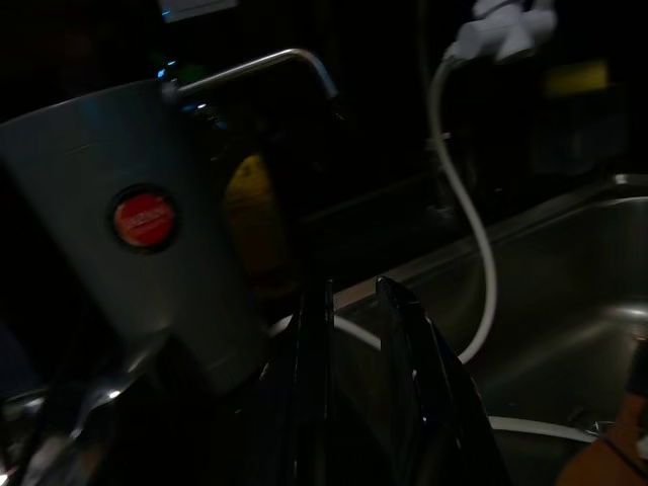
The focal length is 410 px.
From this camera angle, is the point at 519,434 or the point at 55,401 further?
the point at 519,434

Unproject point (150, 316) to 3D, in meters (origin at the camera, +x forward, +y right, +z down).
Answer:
(0.300, -0.130, 0.050)

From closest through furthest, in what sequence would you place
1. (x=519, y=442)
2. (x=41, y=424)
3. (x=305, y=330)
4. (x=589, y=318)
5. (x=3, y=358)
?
(x=305, y=330)
(x=41, y=424)
(x=3, y=358)
(x=519, y=442)
(x=589, y=318)

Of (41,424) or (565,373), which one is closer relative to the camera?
(41,424)

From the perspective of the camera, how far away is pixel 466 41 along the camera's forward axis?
0.332 metres

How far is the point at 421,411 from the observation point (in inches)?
2.58

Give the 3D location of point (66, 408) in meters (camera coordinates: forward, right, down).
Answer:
(0.260, -0.168, 0.104)

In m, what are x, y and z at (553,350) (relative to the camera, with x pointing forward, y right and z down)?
(0.538, 0.310, 0.137)

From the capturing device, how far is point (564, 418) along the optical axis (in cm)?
46.4

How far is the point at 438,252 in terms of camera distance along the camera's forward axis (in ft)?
1.623

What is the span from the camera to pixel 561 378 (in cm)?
50.8

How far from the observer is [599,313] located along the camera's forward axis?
56.7cm

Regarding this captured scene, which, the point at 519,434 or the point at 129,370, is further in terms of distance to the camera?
the point at 519,434

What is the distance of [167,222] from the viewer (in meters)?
0.285

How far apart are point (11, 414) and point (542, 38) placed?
19.65 inches

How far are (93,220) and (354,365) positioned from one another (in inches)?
11.07

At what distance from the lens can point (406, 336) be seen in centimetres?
8.0

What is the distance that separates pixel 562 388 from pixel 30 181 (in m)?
0.585

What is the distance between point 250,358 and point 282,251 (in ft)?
0.495

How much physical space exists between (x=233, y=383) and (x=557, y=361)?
430 millimetres

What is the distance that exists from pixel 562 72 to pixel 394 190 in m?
0.289

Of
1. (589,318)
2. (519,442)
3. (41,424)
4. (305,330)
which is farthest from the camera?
(589,318)

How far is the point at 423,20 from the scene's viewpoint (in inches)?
17.66
